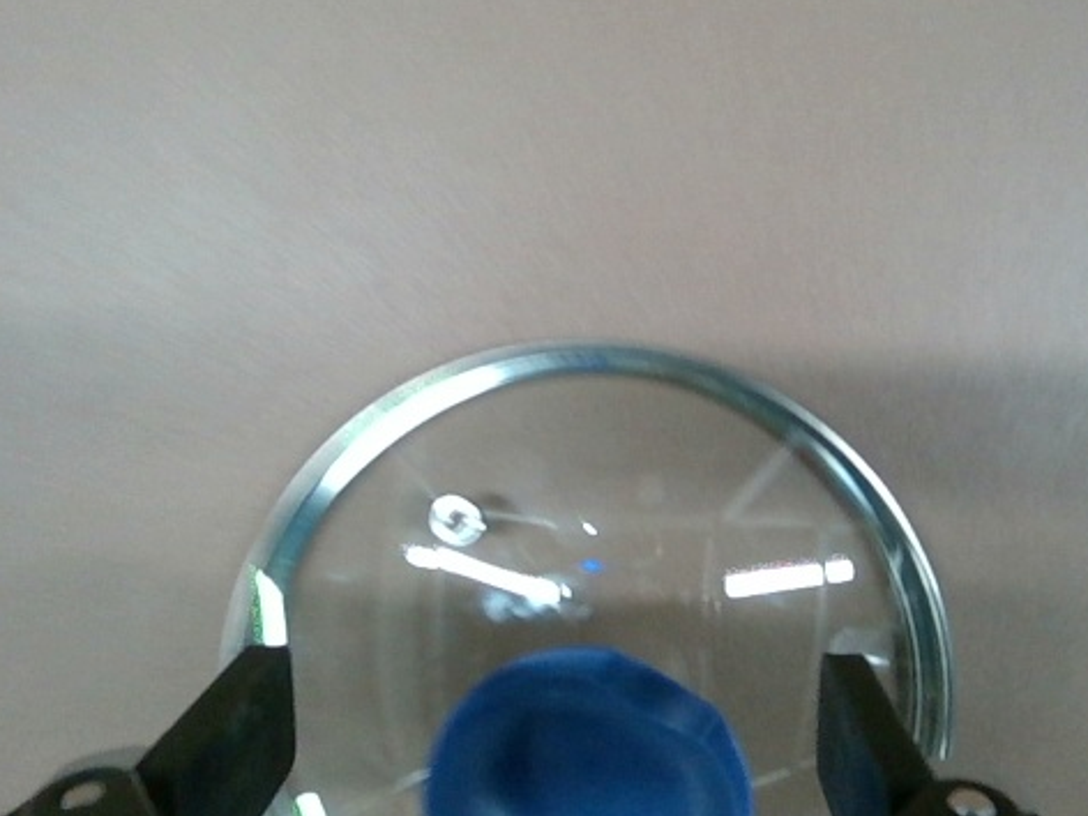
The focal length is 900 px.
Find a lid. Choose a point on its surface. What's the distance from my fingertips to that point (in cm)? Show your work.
Where the fingertips would meet: pixel (557, 704), depth ≈ 16.4 cm
Lid: pixel (531, 505), depth ≈ 21.7 cm
Forward = object depth - fingertip depth = 21.7 - 16.4 = 5.3 cm
Right of the fingertips ≈ -1.0 cm
Down from the fingertips ≈ -2.9 cm
Distance = sqrt(forward^2 + right^2 + down^2) = sqrt(5.3^2 + (-1.0)^2 + (-2.9)^2) = 6.1 cm
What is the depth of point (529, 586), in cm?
21.7
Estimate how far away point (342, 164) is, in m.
0.213
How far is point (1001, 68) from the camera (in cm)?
21.5
